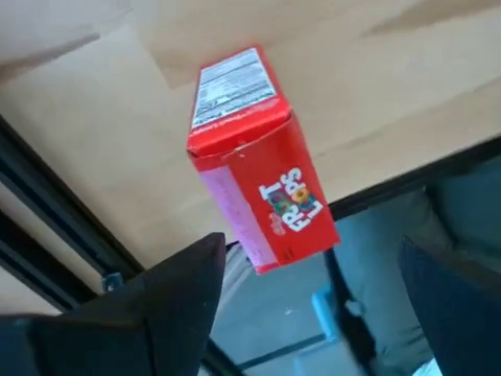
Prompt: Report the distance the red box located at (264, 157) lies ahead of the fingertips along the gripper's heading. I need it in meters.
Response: 0.028 meters

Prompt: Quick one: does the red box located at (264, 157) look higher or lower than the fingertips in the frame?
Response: Higher

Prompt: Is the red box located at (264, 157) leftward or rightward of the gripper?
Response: Left

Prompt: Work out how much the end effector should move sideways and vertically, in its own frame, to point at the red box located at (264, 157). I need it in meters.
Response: 0.018 meters left, then 0.024 meters up

